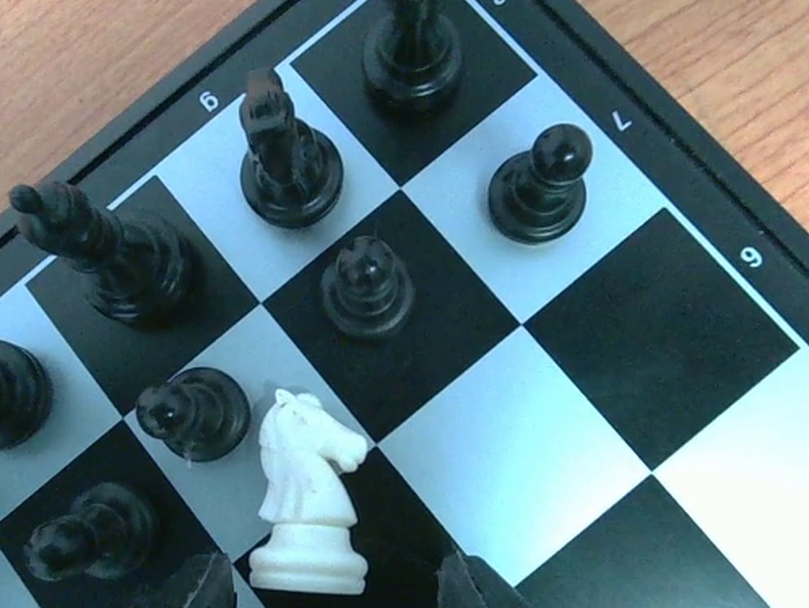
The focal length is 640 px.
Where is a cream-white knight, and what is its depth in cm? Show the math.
Pixel: (309, 556)
Edge pixels: (307, 592), (320, 402)
Apparent size = sqrt((320 - 307)^2 + (592 - 402)^2) = 190 px
Real size: about 2.9 cm
Depth = focal length * real size / apparent size = 640 * 2.9 / 190 = 9.8 cm
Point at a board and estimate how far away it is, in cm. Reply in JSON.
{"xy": [611, 410], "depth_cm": 10.4}
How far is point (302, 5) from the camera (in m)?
0.117
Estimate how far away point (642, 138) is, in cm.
10.8
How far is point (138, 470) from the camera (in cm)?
11.0
